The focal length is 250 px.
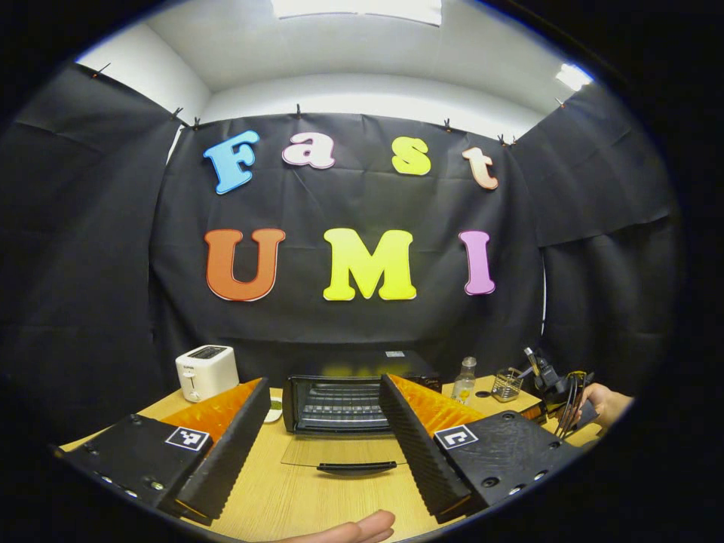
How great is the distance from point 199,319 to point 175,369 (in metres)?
0.30

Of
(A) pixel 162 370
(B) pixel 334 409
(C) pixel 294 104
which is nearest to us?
(B) pixel 334 409

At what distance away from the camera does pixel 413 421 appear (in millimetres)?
86

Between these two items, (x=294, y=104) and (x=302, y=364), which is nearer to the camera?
(x=302, y=364)

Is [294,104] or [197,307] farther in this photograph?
[294,104]

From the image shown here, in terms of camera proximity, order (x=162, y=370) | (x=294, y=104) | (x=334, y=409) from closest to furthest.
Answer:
(x=334, y=409) < (x=162, y=370) < (x=294, y=104)

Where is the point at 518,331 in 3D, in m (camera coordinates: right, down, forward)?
(0.785, 0.321, 0.971)

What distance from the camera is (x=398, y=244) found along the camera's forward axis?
95.4 cm

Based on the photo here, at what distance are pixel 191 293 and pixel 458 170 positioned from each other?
1355 mm

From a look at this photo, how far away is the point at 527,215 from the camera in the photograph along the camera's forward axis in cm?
105.2

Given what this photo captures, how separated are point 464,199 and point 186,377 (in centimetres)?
130.8

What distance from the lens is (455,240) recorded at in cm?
99.5

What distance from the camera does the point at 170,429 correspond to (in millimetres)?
49

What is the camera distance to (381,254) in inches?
36.81

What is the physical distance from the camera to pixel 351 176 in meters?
0.94

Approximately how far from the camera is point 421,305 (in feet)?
3.00

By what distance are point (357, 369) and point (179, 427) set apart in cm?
49.6

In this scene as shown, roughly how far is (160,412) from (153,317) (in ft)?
1.66

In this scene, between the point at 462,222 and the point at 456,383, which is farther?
the point at 462,222

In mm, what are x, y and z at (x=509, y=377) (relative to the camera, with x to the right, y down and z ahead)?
(519, 395, 630)

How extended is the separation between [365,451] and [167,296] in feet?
3.06

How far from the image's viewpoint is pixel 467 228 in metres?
1.01

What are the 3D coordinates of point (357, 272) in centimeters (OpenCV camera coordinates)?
(-1.5, 0.5, 90.7)
